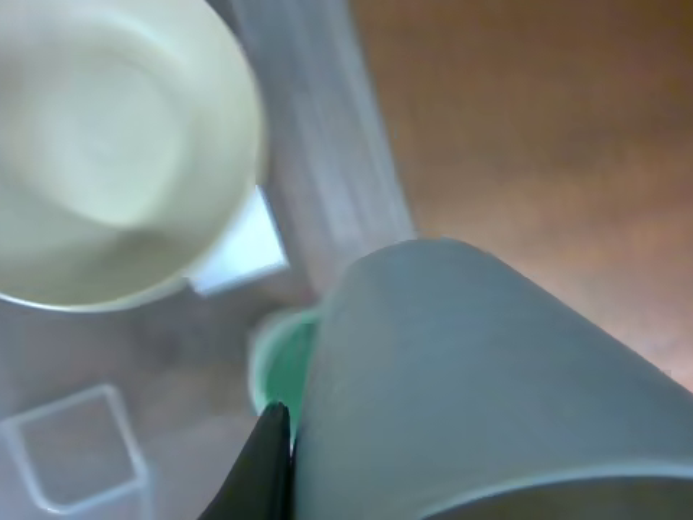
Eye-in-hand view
Operator: What is the distance between the camera and the cream bowl at (x=57, y=145)?
Robot: Along the camera's viewing axis, the cream bowl at (x=57, y=145) is 28.2 cm out.
Operator: Compute the depth of pixel (x=32, y=81) in camera coordinates.
Robot: Measured from the camera, pixel (x=32, y=81) is 27.2 cm away.
Operator: Pixel (x=458, y=52) to pixel (x=664, y=171), how far?
Robot: distance from pixel (x=458, y=52) to pixel (x=664, y=171) is roughly 25.1 cm
Operator: Pixel (x=19, y=442) and pixel (x=458, y=52): which is further from the camera?
Robot: Of pixel (x=19, y=442) and pixel (x=458, y=52), the more remote from the camera is pixel (x=458, y=52).
Operator: What's farther from the viewpoint: pixel (x=664, y=171) or pixel (x=18, y=159)?
Robot: Of the two, pixel (x=664, y=171) and pixel (x=18, y=159), the farther is pixel (x=664, y=171).
Operator: Give an estimate of the distance between the cream bowl at (x=57, y=145) and pixel (x=32, y=81).
Robot: Measured point to point, the cream bowl at (x=57, y=145) and pixel (x=32, y=81) are 4.0 cm apart.
